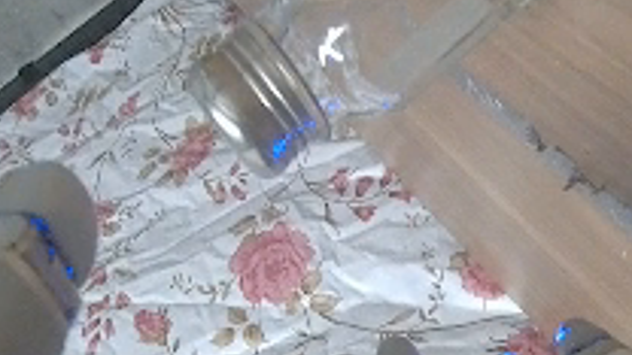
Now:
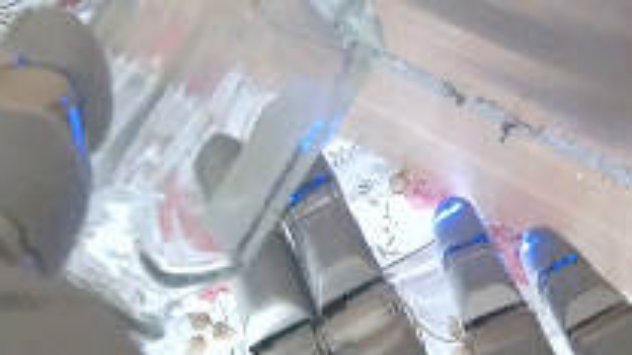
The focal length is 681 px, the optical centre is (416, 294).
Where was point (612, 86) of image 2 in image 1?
out of view
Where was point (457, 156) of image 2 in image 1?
[520, 229]
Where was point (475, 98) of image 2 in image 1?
[553, 148]
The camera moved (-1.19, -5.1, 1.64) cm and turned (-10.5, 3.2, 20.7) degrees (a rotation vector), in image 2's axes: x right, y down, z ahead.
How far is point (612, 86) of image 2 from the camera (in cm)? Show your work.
Match in image 1: out of view, so can't triangulate
Depth by eye ≈ 16.8 cm
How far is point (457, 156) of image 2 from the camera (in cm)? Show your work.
Match in image 1: (520, 229)
Lens distortion: small, but non-square pixels can throw off triangulation
Depth by eye ≈ 36.6 cm
